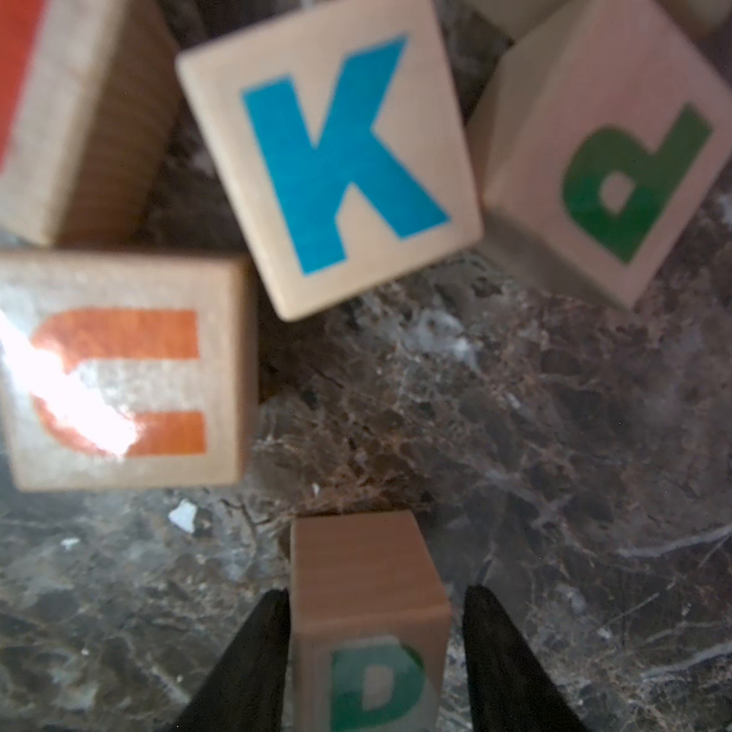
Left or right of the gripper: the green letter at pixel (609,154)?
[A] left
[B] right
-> B
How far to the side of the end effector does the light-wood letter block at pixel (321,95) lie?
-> left: 6 millimetres
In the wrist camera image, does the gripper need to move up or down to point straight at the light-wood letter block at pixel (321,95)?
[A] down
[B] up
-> B
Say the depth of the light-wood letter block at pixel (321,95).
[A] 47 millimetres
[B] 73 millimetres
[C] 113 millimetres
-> A
